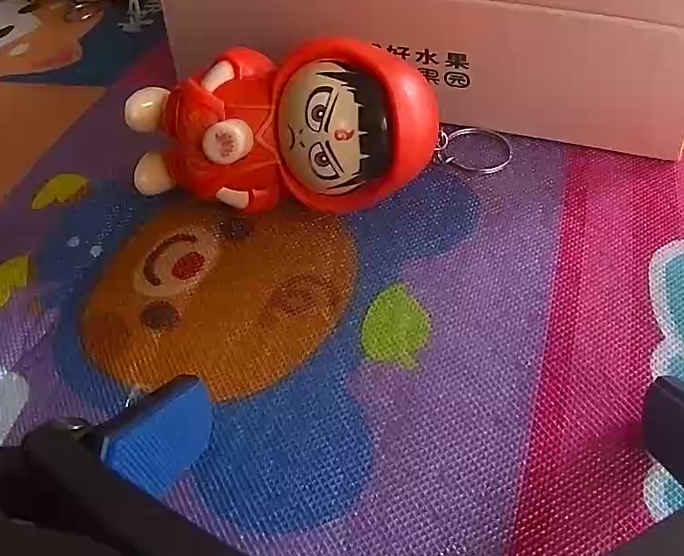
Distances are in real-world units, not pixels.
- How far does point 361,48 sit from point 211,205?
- About 3.0 inches.
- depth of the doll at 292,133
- About 7.2 inches.
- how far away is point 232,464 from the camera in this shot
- About 6.0 inches.
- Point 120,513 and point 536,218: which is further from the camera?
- Point 536,218.
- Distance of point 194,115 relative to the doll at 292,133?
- About 1.2 inches.
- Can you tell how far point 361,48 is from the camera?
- About 6.9 inches.
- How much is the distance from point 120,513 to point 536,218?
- About 6.3 inches.
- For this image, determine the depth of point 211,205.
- About 8.6 inches.
